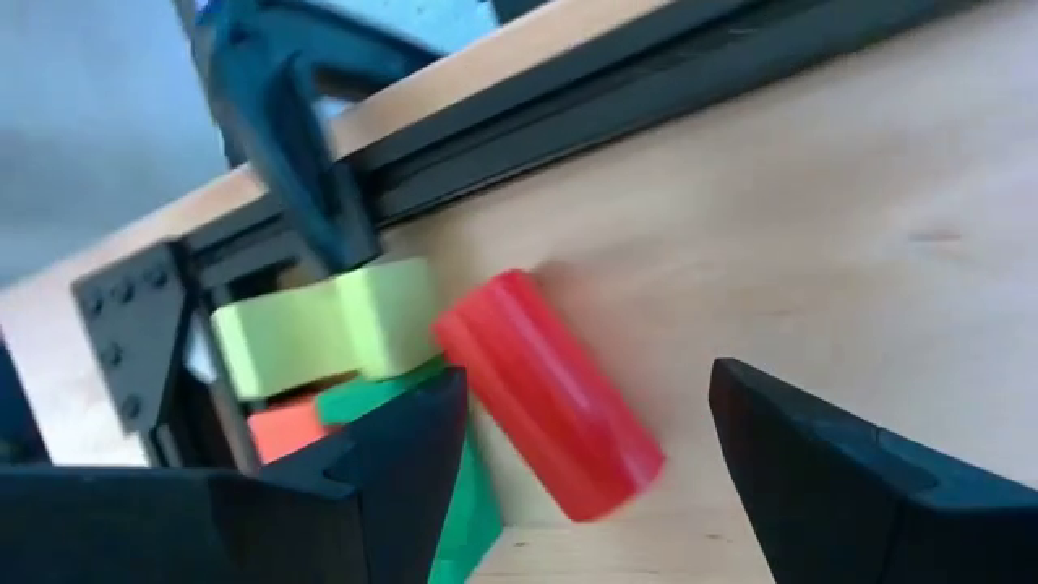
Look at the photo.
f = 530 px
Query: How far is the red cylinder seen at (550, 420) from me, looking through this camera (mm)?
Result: approx. 125 mm
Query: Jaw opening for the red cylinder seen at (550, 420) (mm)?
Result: approx. 29 mm
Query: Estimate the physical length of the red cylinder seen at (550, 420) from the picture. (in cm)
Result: approx. 6 cm
